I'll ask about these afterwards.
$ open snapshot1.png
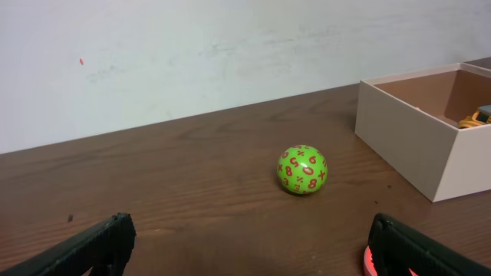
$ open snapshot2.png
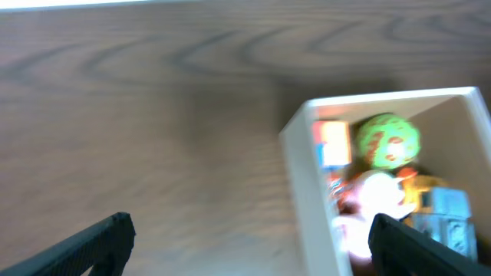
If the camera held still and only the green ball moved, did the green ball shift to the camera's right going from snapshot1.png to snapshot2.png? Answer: Yes.
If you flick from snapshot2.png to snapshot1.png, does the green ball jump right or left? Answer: Left.
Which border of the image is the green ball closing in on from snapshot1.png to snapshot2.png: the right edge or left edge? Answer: Right edge.
